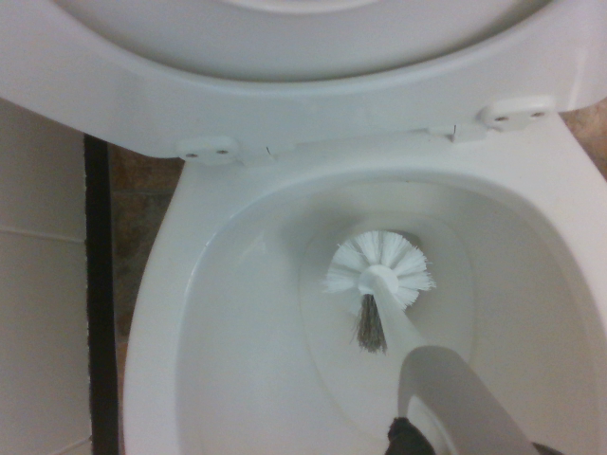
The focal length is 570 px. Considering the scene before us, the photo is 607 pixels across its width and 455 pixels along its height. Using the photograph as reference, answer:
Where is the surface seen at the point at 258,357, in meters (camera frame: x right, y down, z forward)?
(-0.040, 0.118, 0.497)

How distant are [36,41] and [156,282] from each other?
0.188 meters

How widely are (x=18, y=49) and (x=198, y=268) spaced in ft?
0.610

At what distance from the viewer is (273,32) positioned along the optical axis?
265 millimetres

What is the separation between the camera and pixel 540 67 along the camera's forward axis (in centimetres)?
28.6

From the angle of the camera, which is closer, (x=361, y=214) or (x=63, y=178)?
(x=361, y=214)

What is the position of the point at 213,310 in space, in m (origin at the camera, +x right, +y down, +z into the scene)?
(-0.071, 0.069, 0.446)

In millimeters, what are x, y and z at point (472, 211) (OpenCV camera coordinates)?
(141, -8, 486)

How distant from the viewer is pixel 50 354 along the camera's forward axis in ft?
2.077

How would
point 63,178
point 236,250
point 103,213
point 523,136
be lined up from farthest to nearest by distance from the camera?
1. point 103,213
2. point 63,178
3. point 236,250
4. point 523,136

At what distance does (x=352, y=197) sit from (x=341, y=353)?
0.154 metres

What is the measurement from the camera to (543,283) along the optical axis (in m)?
0.416

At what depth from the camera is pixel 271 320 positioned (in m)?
0.513

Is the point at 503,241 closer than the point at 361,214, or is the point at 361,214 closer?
the point at 503,241

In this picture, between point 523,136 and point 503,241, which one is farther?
point 503,241

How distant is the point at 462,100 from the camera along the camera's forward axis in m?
0.314

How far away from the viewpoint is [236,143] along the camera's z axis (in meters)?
0.349

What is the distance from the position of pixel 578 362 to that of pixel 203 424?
0.266 metres

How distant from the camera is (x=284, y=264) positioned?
524 millimetres

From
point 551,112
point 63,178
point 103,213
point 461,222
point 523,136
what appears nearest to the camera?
point 551,112

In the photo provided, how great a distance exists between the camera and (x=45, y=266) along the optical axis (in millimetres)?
643

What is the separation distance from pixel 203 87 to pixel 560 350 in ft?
1.003

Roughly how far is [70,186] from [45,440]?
29.1 centimetres
